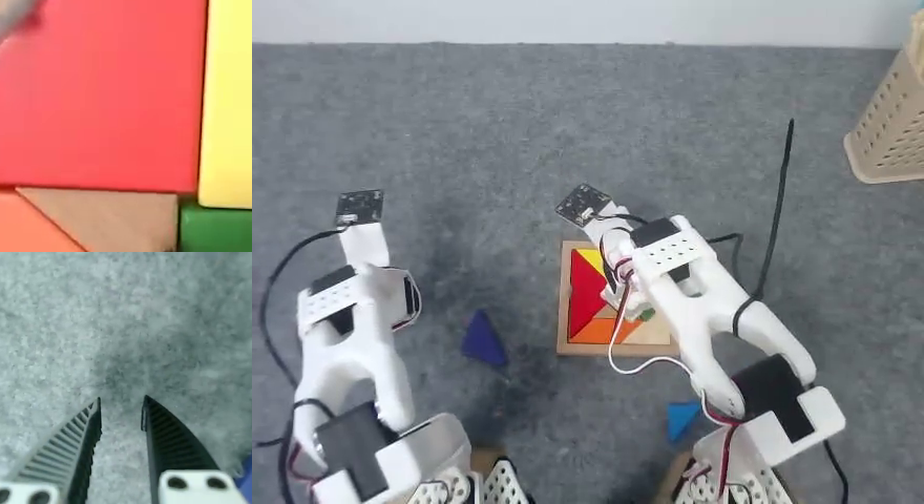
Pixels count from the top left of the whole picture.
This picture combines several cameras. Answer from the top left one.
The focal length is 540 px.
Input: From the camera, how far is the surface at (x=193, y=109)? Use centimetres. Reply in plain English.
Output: The z-distance from the camera to the surface at (x=193, y=109) is 11.3 cm.
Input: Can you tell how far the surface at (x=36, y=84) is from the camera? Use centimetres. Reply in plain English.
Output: In this image, the depth of the surface at (x=36, y=84) is roughly 11.6 cm.
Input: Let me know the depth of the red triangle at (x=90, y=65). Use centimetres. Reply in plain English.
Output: The red triangle at (x=90, y=65) lies at roughly 11.4 cm from the camera.
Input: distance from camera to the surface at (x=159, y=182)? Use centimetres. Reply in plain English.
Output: The estimated depth of the surface at (x=159, y=182) from the camera is 11.8 cm.
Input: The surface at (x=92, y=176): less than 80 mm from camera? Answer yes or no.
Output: no
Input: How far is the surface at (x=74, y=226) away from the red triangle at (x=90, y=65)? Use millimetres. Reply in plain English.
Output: Straight-line distance, the surface at (x=74, y=226) to the red triangle at (x=90, y=65): 39 mm.
